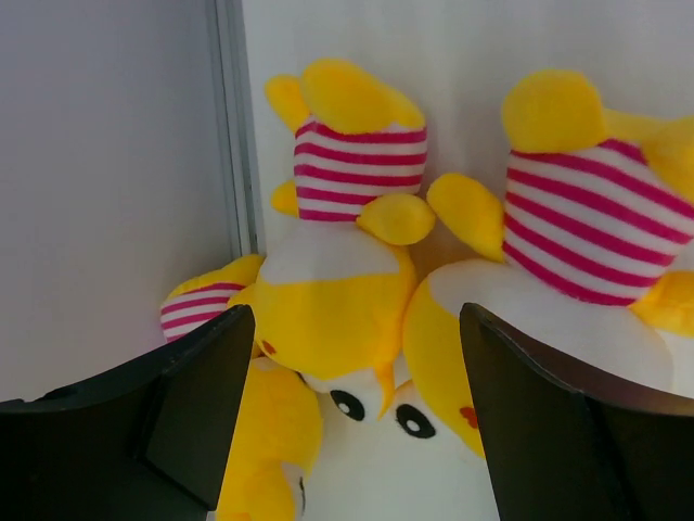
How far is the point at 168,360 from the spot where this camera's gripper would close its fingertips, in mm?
70

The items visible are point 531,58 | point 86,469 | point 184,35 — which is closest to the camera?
point 86,469

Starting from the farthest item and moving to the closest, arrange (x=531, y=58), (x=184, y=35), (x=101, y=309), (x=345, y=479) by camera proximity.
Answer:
(x=184, y=35) → (x=345, y=479) → (x=101, y=309) → (x=531, y=58)

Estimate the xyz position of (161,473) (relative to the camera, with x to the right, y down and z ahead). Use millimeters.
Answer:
(-37, 41, 81)

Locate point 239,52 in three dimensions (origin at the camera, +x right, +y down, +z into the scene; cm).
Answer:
(-9.3, -17.1, 34.6)

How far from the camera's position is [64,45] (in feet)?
0.919

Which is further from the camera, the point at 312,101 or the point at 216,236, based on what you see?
the point at 216,236

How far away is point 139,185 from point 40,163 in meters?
0.069

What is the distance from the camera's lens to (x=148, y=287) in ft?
1.080

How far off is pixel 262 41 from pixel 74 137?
0.495ft

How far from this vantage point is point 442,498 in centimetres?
28.3

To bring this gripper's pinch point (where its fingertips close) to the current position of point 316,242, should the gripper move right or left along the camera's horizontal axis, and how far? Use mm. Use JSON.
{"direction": "left", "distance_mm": 20}

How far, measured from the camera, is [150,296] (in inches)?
13.03

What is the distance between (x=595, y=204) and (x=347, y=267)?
0.112 meters

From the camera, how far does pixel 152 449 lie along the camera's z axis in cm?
7.8

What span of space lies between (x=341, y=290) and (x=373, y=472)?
171mm

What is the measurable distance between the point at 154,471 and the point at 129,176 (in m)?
0.293

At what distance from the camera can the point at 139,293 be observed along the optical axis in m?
0.323

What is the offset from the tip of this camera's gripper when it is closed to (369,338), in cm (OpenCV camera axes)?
(0.8, 2.0, 6.9)

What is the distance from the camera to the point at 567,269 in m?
0.176

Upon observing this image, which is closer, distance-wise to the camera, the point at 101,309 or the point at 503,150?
the point at 503,150

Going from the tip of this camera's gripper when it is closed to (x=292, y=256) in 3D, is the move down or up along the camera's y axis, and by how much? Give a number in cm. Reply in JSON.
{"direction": "up", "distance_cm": 2.2}

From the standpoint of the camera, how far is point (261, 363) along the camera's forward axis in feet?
0.898

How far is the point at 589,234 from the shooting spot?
0.554 ft

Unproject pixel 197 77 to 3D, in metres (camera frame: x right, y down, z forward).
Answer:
(-0.138, -0.164, 0.375)

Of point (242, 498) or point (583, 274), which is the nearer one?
point (583, 274)

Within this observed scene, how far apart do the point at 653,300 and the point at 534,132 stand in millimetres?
86
